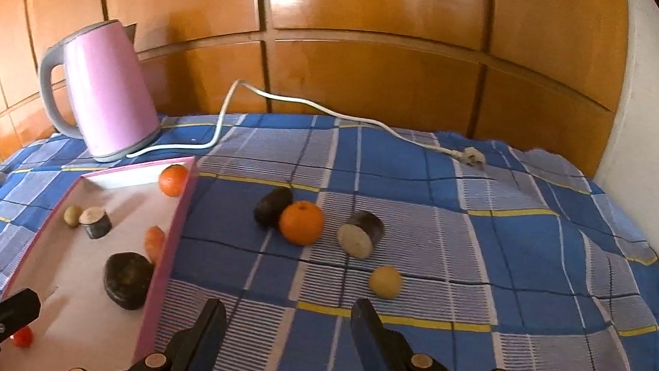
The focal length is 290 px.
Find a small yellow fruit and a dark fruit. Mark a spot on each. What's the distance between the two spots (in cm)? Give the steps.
Small yellow fruit: pixel (386, 281), depth ≈ 20.7 cm
Dark fruit: pixel (271, 206), depth ≈ 26.1 cm
Offset across the image ≈ 10.8 cm
Depth offset = 26.1 - 20.7 = 5.4 cm
Total distance = √(offset across the image² + depth offset²) = √(10.8² + 5.4²) = 12.1 cm
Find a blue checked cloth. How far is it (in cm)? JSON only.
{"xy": [526, 273], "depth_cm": 21.5}
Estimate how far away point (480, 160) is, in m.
0.34
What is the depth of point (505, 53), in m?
0.31
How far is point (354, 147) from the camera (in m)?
0.39
